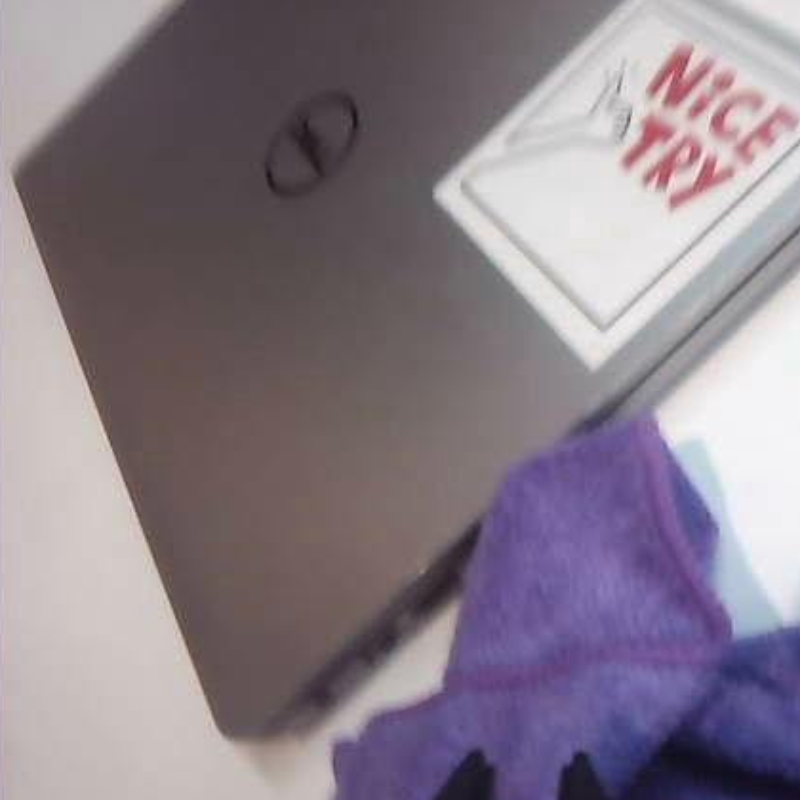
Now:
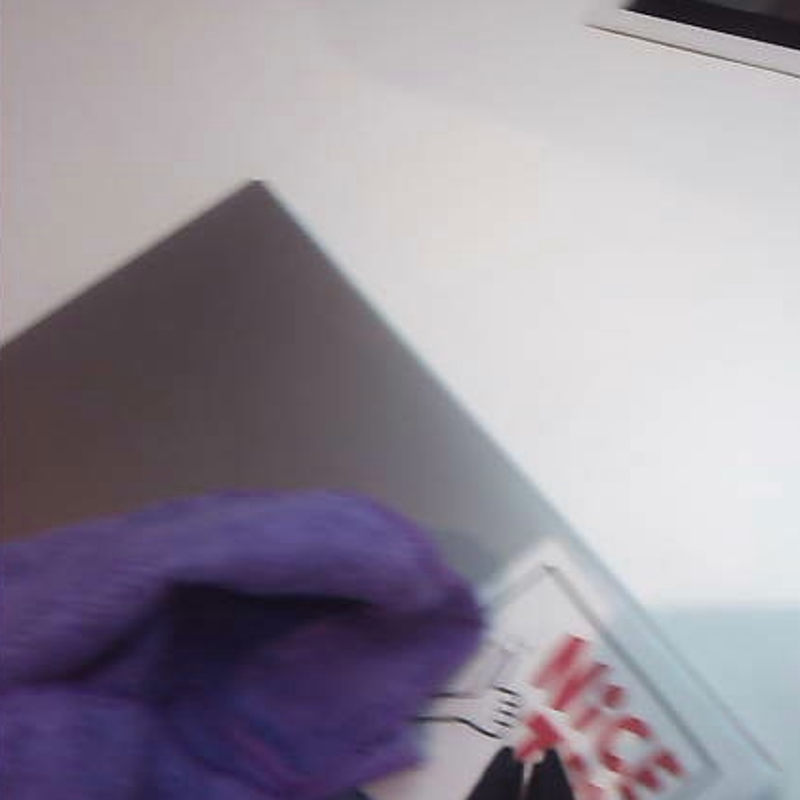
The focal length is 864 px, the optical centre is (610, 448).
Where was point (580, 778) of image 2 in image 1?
[694, 155]
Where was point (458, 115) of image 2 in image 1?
out of view
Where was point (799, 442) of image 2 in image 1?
out of view
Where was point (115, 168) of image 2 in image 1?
out of view
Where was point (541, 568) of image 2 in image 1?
[650, 1]
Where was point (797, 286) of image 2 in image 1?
out of view
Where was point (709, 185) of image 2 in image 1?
out of view
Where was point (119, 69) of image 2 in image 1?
out of view
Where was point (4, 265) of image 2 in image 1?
out of view
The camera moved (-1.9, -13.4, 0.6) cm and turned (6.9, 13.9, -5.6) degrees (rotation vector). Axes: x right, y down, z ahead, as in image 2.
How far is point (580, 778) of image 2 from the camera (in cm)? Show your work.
Same point in image 1: (694, 155)
Lens distortion: small
Corrected for the turn = (694, 155) rotated by (-6.9, -13.9, 5.6) degrees = (507, 266)
Parallax in y = 266 - 778 = -512 px
Pixels from centre = 266 - 448 = -182 px
Depth = (focal length * move down - pixels from centre * move ahead) / parallax = (864 * (-13.4) - (-182) * 0.6) / (-512) = (-11577.6 - (-109.2)) / (-512) = -11468.4 / (-512) = 22.4 cm
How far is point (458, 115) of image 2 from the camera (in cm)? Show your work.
Same point in image 1: out of view, so can't triangulate
Depth ~ 39.1 cm
